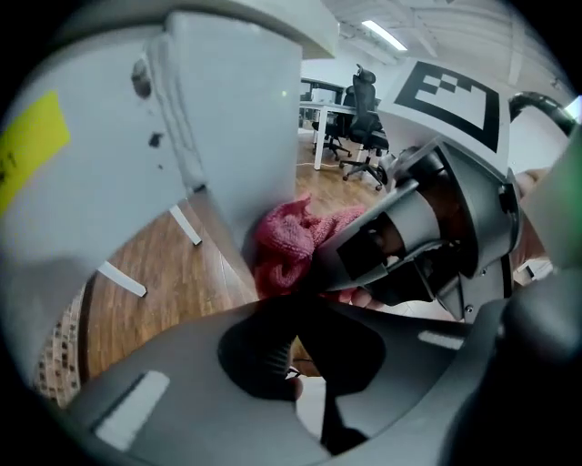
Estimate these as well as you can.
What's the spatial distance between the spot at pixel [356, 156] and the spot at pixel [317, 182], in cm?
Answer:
122 cm.
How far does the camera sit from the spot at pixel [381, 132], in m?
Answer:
1.06 m.
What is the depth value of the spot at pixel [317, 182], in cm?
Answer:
140 cm.
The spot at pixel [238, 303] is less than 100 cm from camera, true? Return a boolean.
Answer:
True
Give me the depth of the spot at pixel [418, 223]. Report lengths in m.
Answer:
0.07 m.
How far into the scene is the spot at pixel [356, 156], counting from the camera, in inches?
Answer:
79 in.
